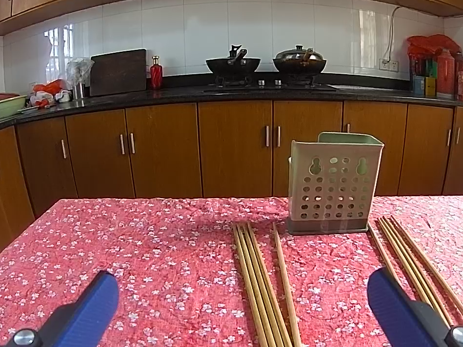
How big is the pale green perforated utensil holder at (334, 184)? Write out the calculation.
Real span ≈ 16.2 cm
Edge pixels: (332, 233), (338, 131)
Span in pixels = √((338 − 332)² + (233 − 131)²) = 102 px
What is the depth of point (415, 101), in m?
1.517
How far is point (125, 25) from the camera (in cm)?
178.5
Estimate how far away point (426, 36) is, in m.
1.881
